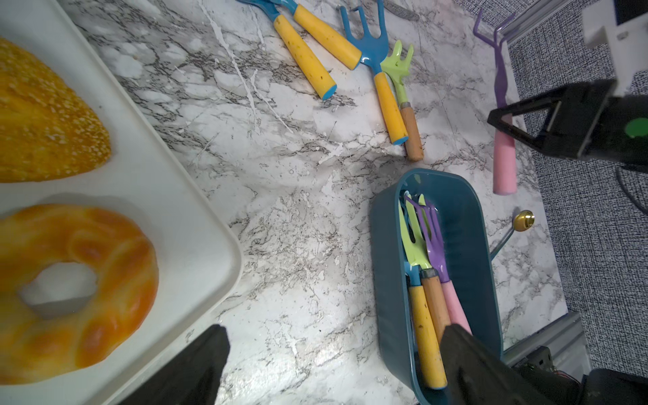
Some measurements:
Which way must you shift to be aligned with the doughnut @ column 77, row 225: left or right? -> Left.
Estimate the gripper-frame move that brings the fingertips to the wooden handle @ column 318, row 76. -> Left: 0.015 m; up: 0.095 m; forward: 0.252 m.
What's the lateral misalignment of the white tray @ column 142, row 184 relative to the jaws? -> Left: 0.158 m.
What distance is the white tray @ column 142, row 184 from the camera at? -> About 0.190 m.
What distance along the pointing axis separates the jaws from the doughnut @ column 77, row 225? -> About 0.068 m.
